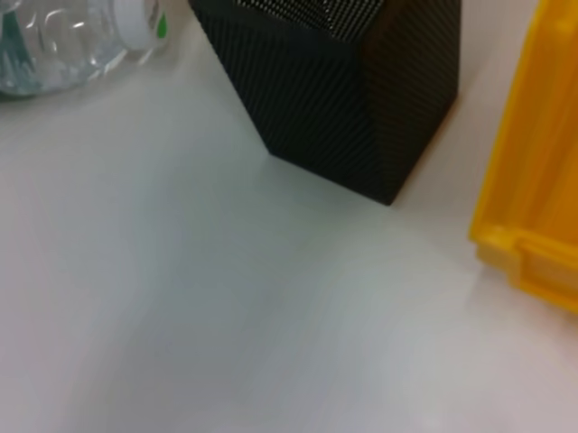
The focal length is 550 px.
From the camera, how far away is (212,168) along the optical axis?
292mm

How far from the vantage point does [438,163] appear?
0.261m

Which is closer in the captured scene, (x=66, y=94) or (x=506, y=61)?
(x=506, y=61)

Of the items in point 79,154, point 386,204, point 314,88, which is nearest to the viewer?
point 314,88

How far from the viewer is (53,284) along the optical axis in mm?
285

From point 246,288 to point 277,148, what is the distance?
0.071 m

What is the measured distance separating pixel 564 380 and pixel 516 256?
71 millimetres

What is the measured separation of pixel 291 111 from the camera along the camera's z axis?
8.92 inches

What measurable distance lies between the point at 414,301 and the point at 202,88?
6.77 inches

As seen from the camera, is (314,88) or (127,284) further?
(127,284)

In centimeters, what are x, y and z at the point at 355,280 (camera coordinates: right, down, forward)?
(2.7, 2.9, 24.7)

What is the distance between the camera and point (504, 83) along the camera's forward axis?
0.890 feet

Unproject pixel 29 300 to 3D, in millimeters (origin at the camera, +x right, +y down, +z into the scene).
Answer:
(-137, 43, 284)

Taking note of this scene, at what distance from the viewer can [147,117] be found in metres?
0.317

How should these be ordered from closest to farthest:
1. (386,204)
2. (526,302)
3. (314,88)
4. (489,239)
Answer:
(489,239), (314,88), (526,302), (386,204)

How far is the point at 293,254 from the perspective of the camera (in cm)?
26.0

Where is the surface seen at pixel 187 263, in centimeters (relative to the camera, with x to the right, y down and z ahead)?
(-5.3, 2.3, 27.1)

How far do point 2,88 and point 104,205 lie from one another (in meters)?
0.105

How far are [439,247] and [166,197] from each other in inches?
5.61

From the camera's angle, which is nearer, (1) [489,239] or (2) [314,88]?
(1) [489,239]

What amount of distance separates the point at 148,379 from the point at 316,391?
0.078 metres

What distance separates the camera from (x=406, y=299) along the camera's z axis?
23.8 centimetres

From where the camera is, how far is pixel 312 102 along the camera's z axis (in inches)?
8.26
